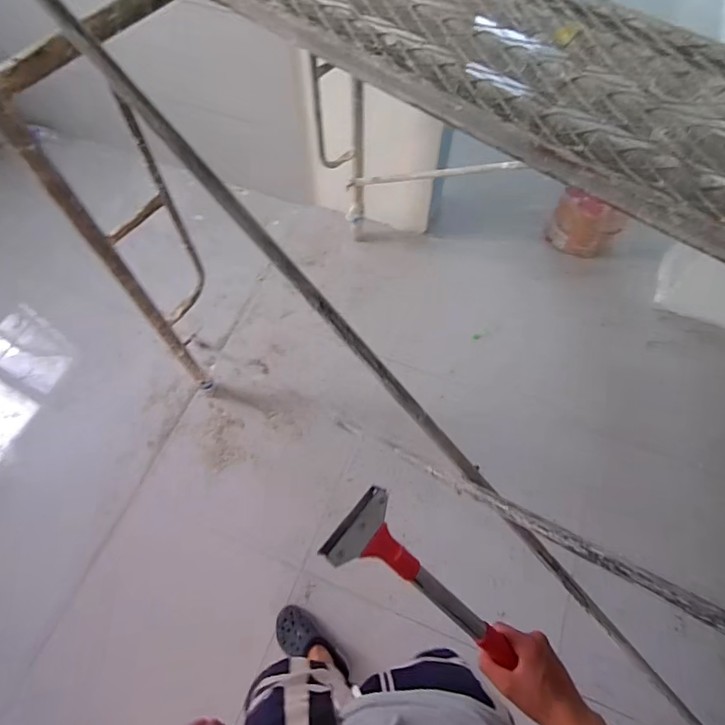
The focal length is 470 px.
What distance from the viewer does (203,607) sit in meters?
1.624

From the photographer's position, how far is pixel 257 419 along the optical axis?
1782mm

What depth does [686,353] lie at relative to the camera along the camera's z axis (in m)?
1.922

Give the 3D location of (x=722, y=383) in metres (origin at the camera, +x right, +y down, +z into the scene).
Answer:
(1.425, 0.083, 1.867)

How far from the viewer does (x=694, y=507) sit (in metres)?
1.812

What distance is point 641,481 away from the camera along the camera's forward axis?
1.929 metres

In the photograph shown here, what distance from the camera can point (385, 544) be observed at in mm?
495

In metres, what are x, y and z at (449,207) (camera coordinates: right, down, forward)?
(0.413, -0.738, 2.244)

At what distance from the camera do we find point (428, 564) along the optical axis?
5.431 ft

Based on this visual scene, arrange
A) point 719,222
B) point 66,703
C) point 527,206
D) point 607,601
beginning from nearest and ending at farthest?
point 719,222
point 66,703
point 607,601
point 527,206

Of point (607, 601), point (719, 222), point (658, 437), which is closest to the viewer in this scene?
point (719, 222)

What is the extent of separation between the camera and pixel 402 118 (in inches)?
61.44

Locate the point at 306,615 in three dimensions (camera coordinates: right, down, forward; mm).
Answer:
(-186, 833, 1552)

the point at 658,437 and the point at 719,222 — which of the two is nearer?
the point at 719,222

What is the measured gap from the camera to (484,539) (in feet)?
5.304

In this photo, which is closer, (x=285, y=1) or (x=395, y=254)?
(x=285, y=1)

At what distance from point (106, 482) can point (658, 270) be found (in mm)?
2344

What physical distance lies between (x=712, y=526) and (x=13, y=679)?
8.323 ft

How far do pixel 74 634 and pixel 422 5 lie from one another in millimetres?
1991

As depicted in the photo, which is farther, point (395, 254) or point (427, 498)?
point (395, 254)

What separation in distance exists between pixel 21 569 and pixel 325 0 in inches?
85.73

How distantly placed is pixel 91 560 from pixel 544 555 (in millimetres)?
1552

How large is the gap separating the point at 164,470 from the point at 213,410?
0.272 metres
